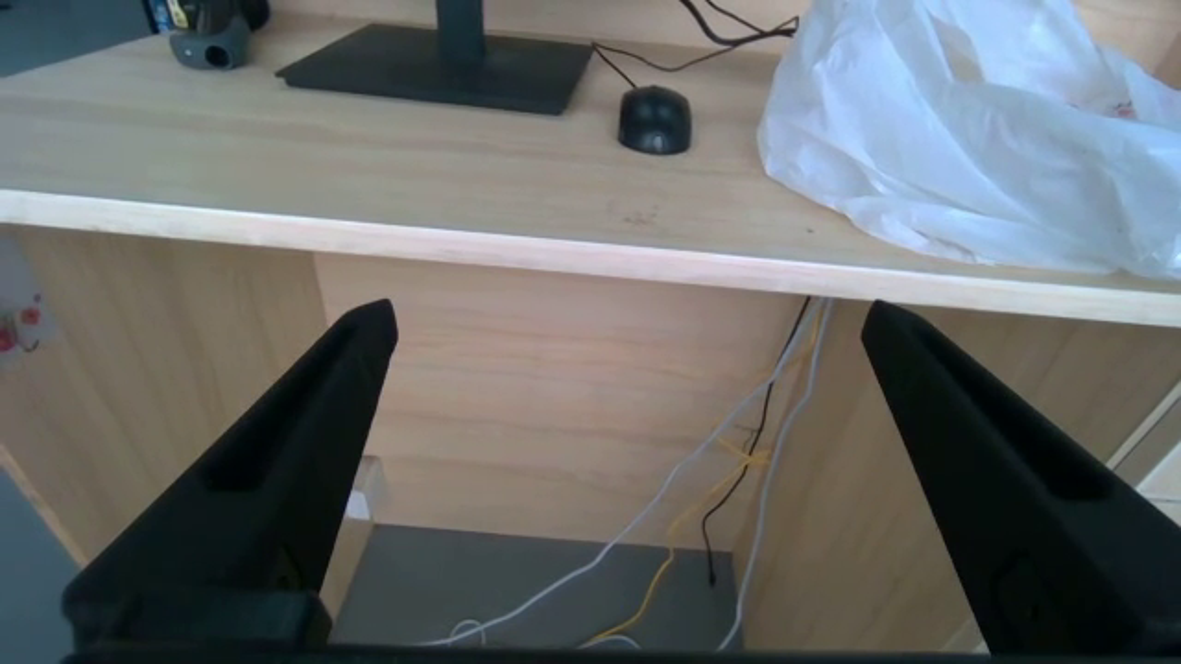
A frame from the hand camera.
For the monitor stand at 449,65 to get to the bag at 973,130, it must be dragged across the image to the right.
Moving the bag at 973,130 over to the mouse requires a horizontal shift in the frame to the left.
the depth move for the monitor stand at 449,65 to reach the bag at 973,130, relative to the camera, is closer
